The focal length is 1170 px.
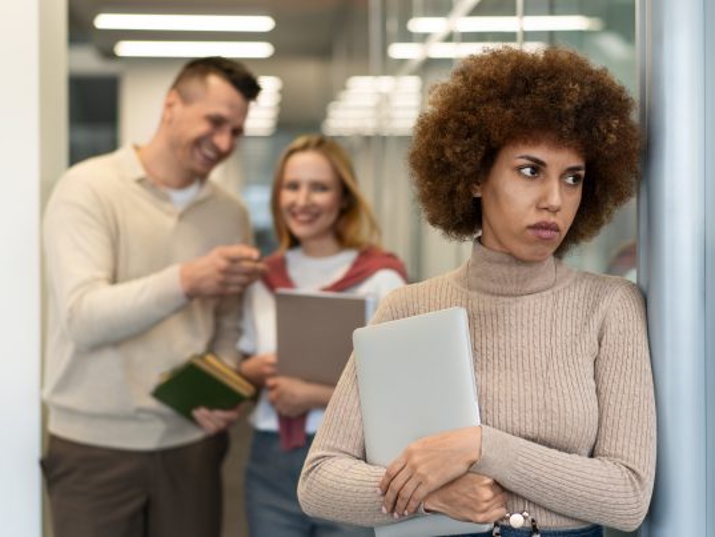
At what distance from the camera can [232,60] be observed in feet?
11.0

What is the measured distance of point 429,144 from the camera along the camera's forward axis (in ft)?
6.12

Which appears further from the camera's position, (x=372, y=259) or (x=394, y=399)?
(x=372, y=259)

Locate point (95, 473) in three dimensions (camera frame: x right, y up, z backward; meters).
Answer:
(-0.69, -0.54, -3.10)

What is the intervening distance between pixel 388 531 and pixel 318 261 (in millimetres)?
1406

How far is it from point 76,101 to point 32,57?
8.63 metres

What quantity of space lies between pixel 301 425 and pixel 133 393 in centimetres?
49

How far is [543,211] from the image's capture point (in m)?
1.73

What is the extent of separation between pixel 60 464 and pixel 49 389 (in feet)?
0.66

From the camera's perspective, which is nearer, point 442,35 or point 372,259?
point 372,259

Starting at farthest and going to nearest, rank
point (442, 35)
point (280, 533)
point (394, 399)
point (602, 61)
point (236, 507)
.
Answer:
point (236, 507) → point (442, 35) → point (280, 533) → point (602, 61) → point (394, 399)

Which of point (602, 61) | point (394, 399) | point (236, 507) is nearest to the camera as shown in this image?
point (394, 399)

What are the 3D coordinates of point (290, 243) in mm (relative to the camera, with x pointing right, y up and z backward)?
(-183, 69, -3223)

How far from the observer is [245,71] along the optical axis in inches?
131

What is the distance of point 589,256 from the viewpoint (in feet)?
7.75

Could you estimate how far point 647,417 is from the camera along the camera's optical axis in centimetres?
171

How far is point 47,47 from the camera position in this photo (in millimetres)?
3373

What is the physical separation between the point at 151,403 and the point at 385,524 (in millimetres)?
1457

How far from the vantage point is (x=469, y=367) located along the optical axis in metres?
1.68

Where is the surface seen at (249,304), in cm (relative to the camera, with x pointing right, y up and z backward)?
(-29, -10, -321)

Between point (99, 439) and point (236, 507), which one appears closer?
point (99, 439)

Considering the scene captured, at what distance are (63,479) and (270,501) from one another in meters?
0.59

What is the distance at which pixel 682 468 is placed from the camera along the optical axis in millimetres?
1798
